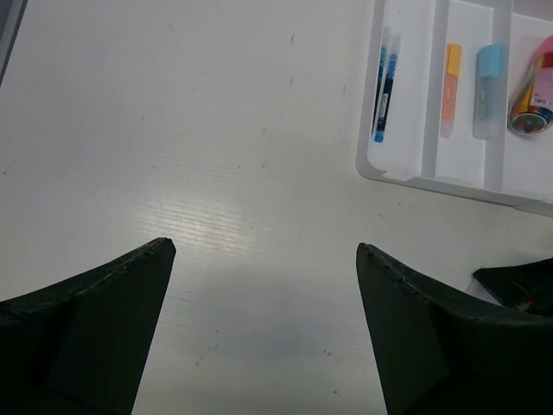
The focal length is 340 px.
**What depth does the camera see pixel (320, 162) at (centimetres)? Leave out the unit.**
38.5

**Which of the orange eraser @ (451, 86) and pixel (15, 229) is at the greater distance from the camera?**
orange eraser @ (451, 86)

**Taking 70 centimeters as the threshold, is the light-blue eraser @ (489, 86) beyond it from the camera? (Y/N)**
N

**Quick one: the blue pens @ (387, 84) nearer the lens than pixel (434, 302)? (Y/N)**
N

**how far pixel (258, 18) from the blue pens @ (387, 84)
Use centimetres. Leave out the unit.**
17.2

**how far is it pixel (434, 302) to the light-blue eraser @ (489, 86)
Use centimetres. Leave out the unit.**
43.1

**How far into the scene is pixel (289, 284), counting from the camera (centimetres)? Leave out the unit.**
36.2

